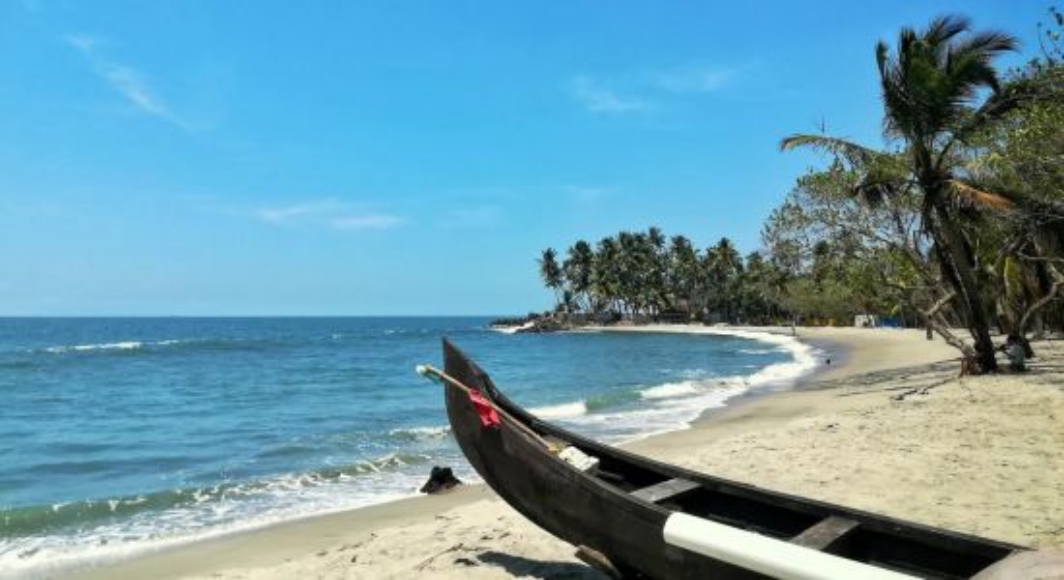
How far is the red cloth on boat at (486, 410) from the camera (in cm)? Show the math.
Opposite edges: (476, 390), (495, 427)
Physical span: about 29.3 cm
Span in pixels = sqrt((495 - 476)^2 + (427 - 390)^2) = 42 px
Focal length: about 860 px
Distance = focal length * physical span / span in pixels = 860 * 29.3 / 42 = 600.0 cm
